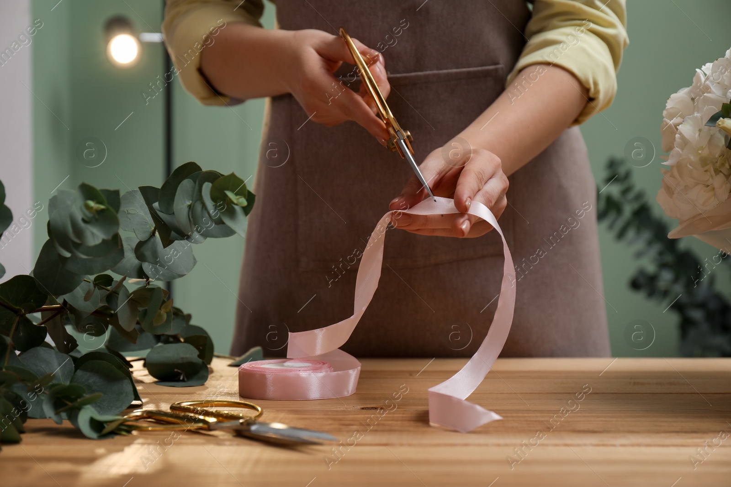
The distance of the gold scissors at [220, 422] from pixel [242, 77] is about 497 mm.
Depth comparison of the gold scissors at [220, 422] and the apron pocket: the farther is the apron pocket.
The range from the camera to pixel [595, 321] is 1096 mm.
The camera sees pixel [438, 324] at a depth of 1051 mm.
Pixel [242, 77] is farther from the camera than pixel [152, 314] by 318 mm.
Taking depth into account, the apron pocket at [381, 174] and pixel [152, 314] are 399 mm apart.
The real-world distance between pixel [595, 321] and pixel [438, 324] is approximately 197 mm.
